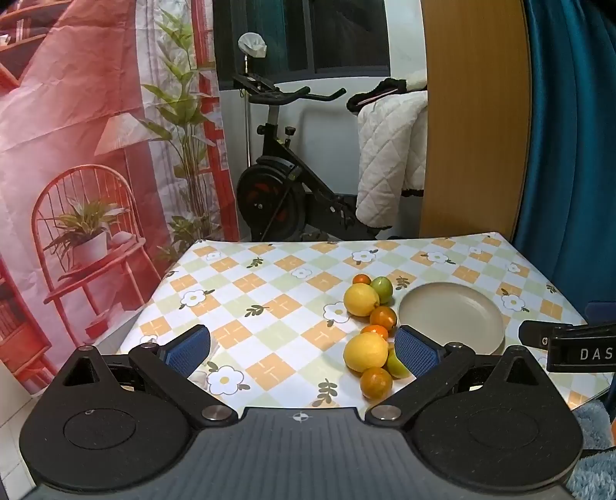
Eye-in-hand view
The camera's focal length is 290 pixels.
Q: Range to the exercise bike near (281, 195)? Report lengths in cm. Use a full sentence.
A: In this image, the depth of the exercise bike near (281, 195) is roughly 145 cm.
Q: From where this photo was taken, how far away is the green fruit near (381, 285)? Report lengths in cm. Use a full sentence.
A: Measured from the camera, the green fruit near (381, 285) is 50 cm away.
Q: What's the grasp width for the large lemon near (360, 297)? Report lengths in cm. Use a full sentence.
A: For the large lemon near (360, 297), the width is 6 cm.
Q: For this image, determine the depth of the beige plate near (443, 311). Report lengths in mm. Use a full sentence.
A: Seen from the camera, the beige plate near (443, 311) lies at a depth of 469 mm.
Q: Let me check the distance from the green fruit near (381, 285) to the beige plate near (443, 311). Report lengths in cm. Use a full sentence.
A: A straight line from the green fruit near (381, 285) to the beige plate near (443, 311) would be 13 cm long.
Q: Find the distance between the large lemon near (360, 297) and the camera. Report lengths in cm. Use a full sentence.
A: The large lemon near (360, 297) is at a depth of 46 cm.
